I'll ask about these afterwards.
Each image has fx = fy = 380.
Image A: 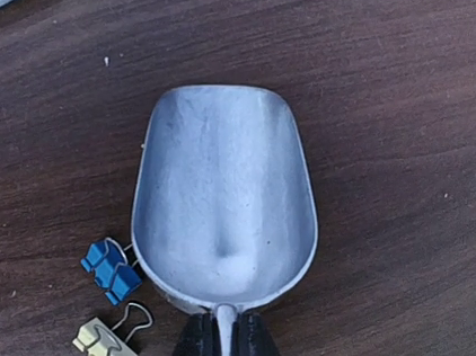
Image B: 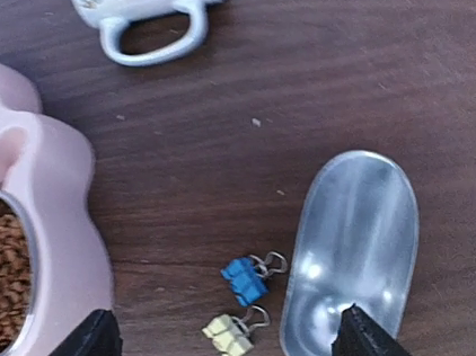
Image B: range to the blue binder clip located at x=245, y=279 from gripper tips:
12.2 cm
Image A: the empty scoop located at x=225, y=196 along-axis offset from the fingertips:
4.7 cm
